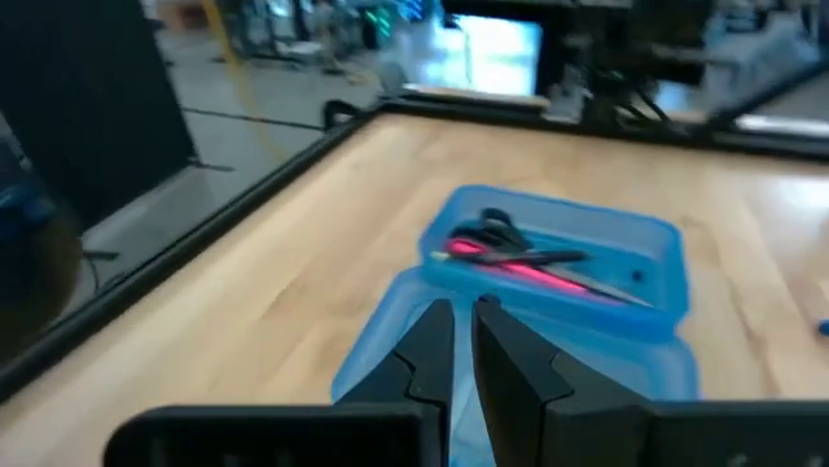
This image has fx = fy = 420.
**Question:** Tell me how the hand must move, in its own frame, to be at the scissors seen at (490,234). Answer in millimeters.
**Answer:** It's 62 millimeters to the right, 86 millimeters down and 305 millimeters forward in the gripper's frame.

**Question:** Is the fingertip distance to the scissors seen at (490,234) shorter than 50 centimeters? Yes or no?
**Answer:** Yes.

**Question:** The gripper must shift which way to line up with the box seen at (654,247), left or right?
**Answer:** It's right for the box seen at (654,247).

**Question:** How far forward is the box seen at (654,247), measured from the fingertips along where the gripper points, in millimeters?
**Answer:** 272 millimeters.

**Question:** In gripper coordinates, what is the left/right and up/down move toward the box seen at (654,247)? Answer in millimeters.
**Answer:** Aligning the claw with the box seen at (654,247) in the gripper's own frame takes 212 millimeters to the right and 87 millimeters down.

